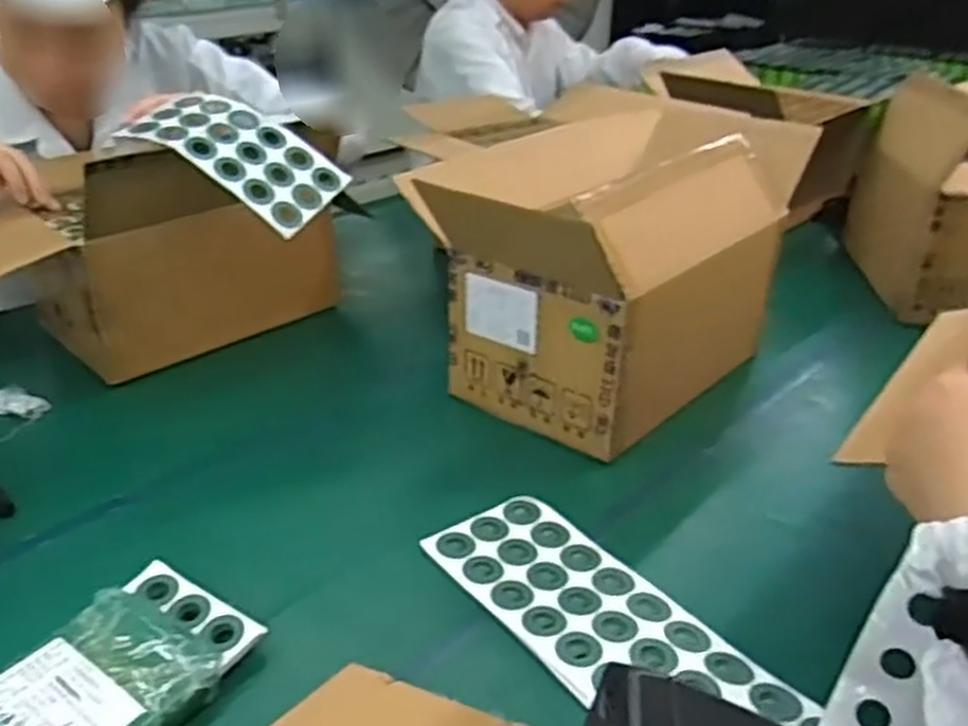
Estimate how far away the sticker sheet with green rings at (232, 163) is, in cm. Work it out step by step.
Endpoints: (157, 106), (327, 208)
Real size ≈ 19.4 cm
Apparent size = √((327 − 157)² + (208 − 106)²) = 198 px
Focal length ≈ 850 px
Distance from the camera = focal length × real size ÷ apparent size = 850 × 19.4 ÷ 198 = 83.3 cm
